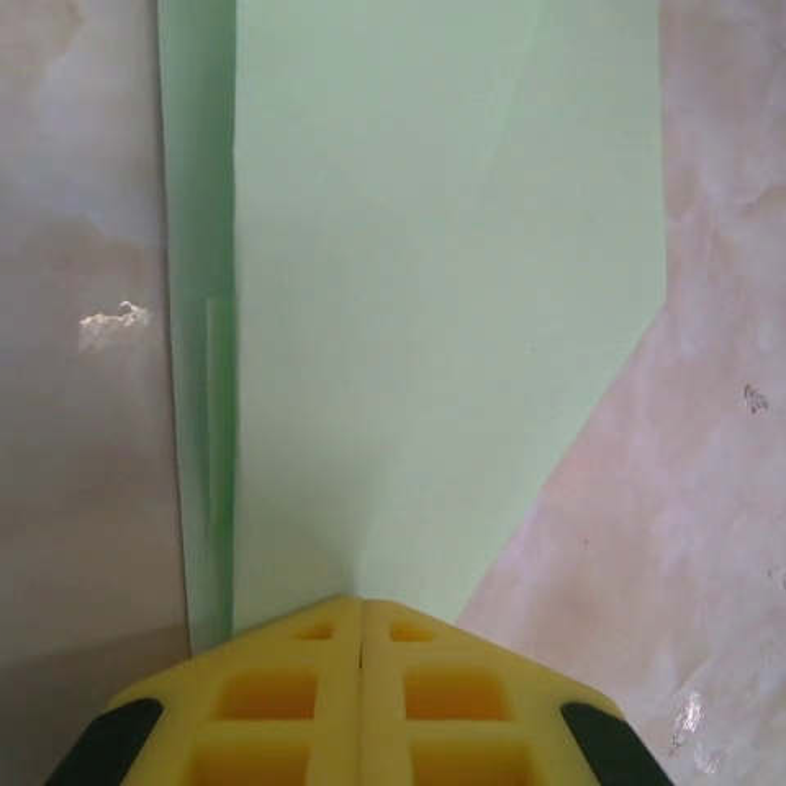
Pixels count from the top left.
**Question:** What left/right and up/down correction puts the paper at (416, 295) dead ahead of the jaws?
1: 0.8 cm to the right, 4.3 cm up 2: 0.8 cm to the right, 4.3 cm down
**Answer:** 1

